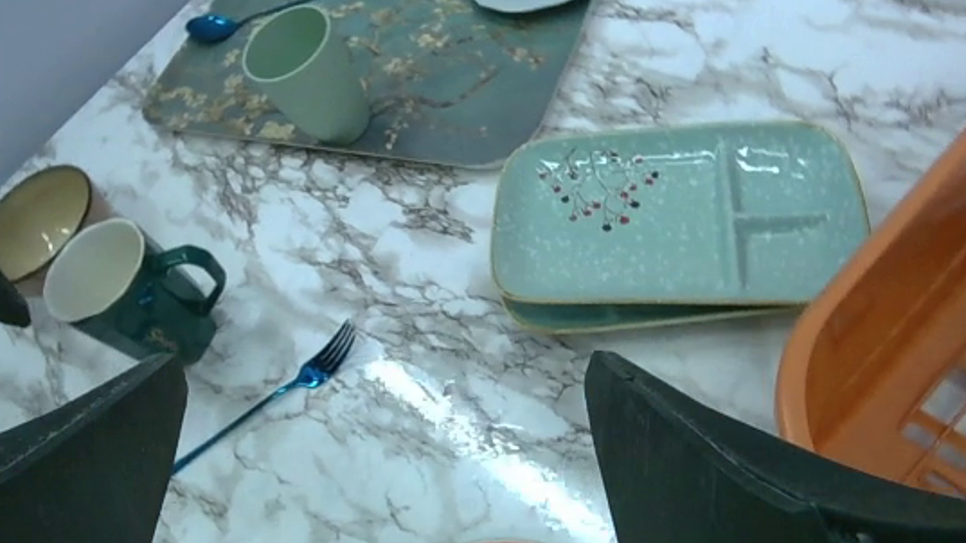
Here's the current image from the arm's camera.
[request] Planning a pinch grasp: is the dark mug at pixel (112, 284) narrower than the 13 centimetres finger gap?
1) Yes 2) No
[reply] 1
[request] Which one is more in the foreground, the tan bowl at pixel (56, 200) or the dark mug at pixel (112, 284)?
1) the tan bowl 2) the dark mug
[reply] 2
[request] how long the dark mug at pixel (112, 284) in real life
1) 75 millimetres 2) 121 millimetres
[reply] 2
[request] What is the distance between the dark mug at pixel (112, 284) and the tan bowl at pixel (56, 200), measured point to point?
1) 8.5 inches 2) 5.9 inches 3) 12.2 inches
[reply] 1
